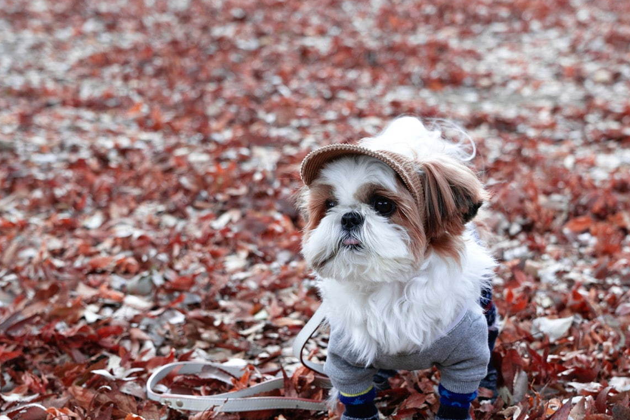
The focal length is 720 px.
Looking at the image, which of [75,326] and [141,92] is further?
[141,92]

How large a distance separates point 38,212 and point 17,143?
1.66m

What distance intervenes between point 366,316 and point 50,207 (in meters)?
3.93

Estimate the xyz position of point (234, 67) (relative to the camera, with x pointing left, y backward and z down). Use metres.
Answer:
(1.07, -9.75, -1.90)

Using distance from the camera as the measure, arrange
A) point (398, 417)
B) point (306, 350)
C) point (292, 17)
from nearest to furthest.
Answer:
point (398, 417) → point (306, 350) → point (292, 17)

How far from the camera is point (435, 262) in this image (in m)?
2.81

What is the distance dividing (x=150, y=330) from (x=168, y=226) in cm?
147

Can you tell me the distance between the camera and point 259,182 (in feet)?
20.2

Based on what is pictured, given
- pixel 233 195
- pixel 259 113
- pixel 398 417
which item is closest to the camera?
pixel 398 417

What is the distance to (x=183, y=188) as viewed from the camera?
6.11 m

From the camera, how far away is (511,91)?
29.4 ft

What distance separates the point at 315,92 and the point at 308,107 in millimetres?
754

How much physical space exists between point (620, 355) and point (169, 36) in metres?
9.25

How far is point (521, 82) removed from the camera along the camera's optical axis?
9182mm

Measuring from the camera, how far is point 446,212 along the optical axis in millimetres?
2693

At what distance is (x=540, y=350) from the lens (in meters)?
3.82

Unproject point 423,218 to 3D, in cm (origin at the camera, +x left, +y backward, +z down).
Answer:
(-41, -270, 3)

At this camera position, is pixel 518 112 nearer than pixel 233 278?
No

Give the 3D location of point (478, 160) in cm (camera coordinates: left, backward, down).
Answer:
(-81, -354, -24)

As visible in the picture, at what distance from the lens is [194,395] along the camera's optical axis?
3527 mm

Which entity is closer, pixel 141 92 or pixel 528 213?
pixel 528 213

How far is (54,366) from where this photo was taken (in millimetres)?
3899

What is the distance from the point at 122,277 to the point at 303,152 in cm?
252
